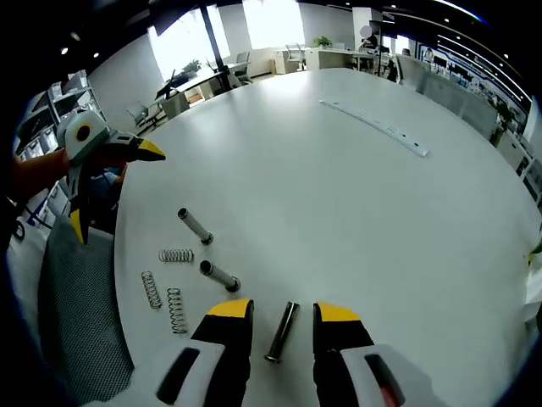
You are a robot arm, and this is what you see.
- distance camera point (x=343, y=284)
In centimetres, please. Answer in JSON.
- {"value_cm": 15.8}
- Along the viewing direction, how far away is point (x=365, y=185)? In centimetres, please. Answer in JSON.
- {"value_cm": 22.2}
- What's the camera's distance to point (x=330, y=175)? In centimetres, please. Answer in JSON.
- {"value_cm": 23.9}
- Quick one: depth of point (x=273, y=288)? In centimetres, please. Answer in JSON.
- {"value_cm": 16.6}
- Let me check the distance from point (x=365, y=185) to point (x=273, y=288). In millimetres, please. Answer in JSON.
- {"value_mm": 176}
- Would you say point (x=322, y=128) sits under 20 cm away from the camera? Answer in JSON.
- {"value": false}
